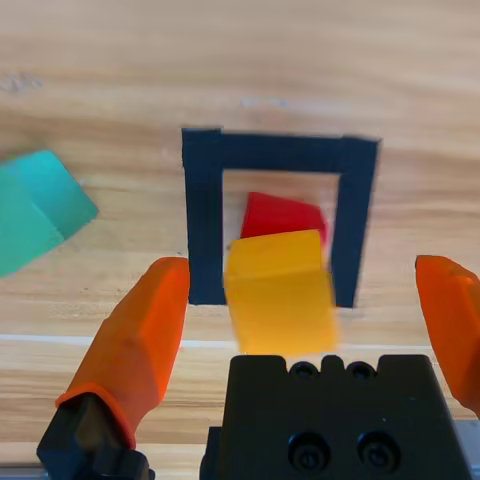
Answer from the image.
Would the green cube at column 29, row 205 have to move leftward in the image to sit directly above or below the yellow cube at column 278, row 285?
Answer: No
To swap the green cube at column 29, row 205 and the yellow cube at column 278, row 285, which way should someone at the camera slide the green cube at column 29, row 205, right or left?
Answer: Right
